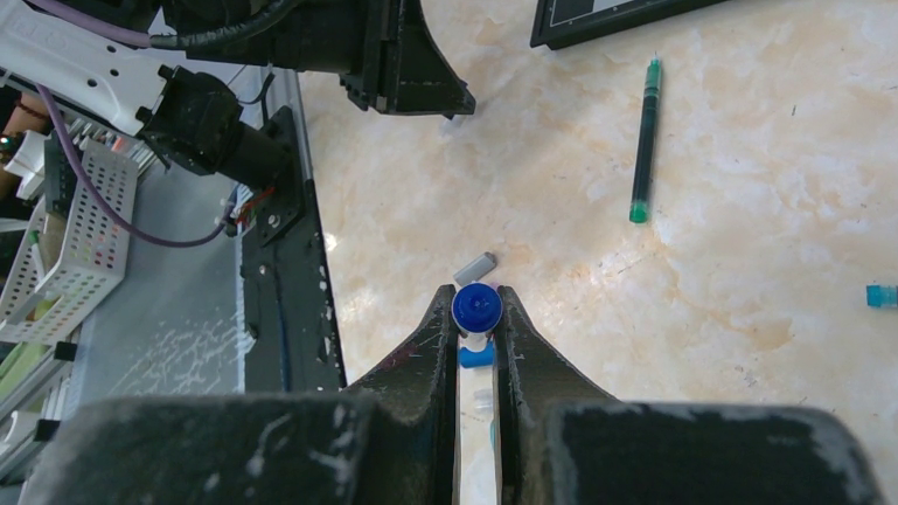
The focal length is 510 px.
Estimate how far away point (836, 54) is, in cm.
27.6
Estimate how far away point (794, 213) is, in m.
0.258
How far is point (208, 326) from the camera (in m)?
0.546
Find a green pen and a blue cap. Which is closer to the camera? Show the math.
Green pen: at (651, 92), depth ≈ 32.9 cm
Blue cap: at (475, 299), depth ≈ 12.7 cm
Compare the depths: 12.7 < 32.9
Answer: blue cap
